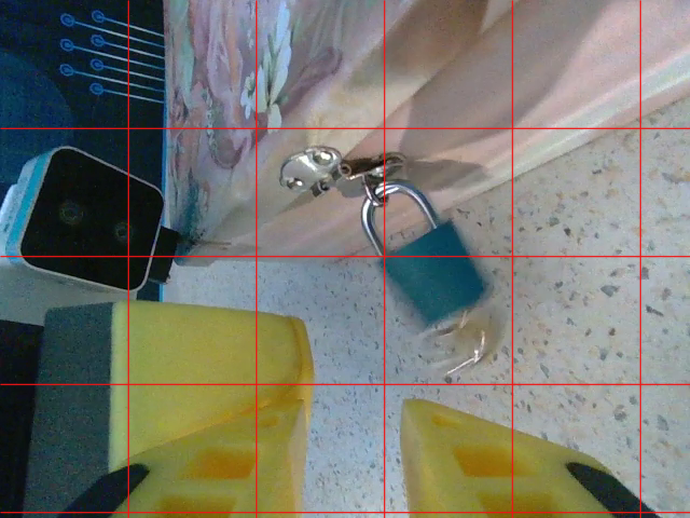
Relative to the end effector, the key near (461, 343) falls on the right.
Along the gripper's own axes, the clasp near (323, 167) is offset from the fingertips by zero inches left, two inches up and one inch forward.
